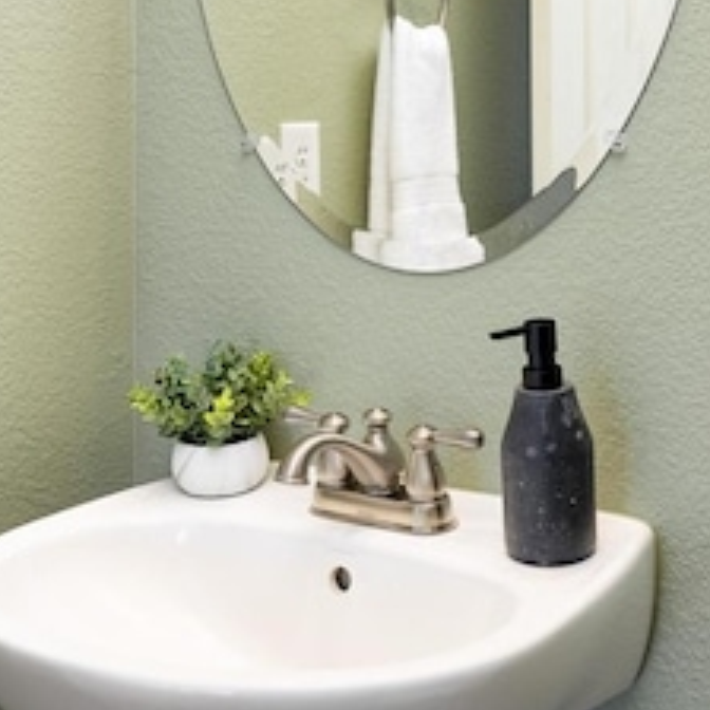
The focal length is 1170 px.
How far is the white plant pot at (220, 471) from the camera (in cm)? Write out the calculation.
Endpoints: (169, 473), (272, 463)
Real span: about 10.6 cm
Span in pixels = sqrt((272 - 169)^2 + (473 - 463)^2) = 103 px
Depth = focal length * real span / span in pixels = 1170 * 10.6 / 103 = 120.4 cm
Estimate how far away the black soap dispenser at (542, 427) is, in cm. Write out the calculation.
Endpoints: (536, 318), (555, 567)
Real span: about 20.8 cm
Span in pixels = sqrt((555 - 536)^2 + (567 - 318)^2) = 250 px
Depth = focal length * real span / span in pixels = 1170 * 20.8 / 250 = 97.3 cm
